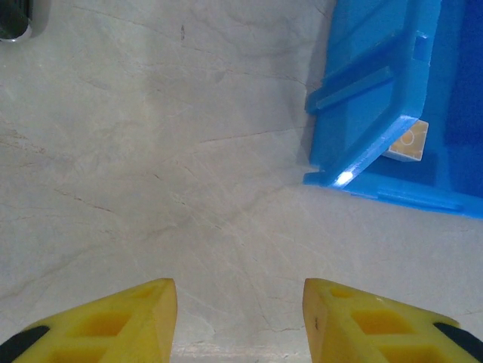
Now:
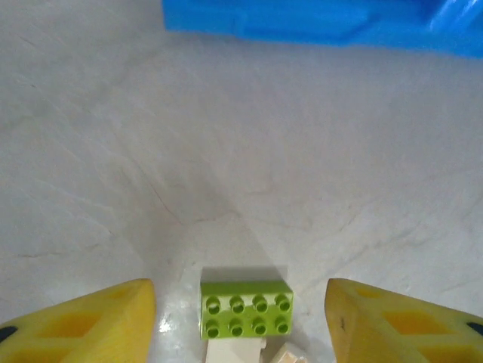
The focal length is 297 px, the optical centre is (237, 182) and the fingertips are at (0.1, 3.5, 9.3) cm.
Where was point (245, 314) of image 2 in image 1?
out of view
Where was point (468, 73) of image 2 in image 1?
out of view
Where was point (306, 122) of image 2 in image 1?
[381, 257]
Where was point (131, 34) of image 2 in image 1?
[265, 174]
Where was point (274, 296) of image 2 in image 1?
out of view
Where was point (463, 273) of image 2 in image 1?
out of view
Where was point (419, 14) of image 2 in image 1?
out of view
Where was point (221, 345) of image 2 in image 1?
out of view
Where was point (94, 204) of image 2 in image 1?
[207, 305]
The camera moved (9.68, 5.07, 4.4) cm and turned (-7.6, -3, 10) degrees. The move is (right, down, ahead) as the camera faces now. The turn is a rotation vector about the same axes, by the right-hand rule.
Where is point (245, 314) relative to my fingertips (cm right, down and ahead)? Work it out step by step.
In image 1: out of view, so can't triangulate
Estimated depth ~ 19.8 cm
Right of the camera = (x - centre x) * depth / focal length = (245 - 237) * 19.8 / 297 = 0.5 cm
Down from the camera = (y - centre y) * depth / focal length = (314 - 182) * 19.8 / 297 = 8.8 cm
Offset = (right, down, depth) - fingertips = (0.5, 8.8, 19.8) - (0.1, 3.5, 9.3) = (0.4, 5.3, 10.5) cm
If I closed now, would that point be between the fingertips? no
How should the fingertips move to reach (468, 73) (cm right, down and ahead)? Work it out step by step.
In image 1: out of view, so can't triangulate
Estimated depth ~ 23.3 cm
Right of the camera ~ 18.4 cm
Down from the camera ~ -8.6 cm
Offset = (right, down, depth) - fingertips = (18.4, -8.6, 23.3) - (0.1, 3.5, 9.3) = (18.3, -12.1, 14.0) cm
If I closed now, would that point be between the fingertips? no
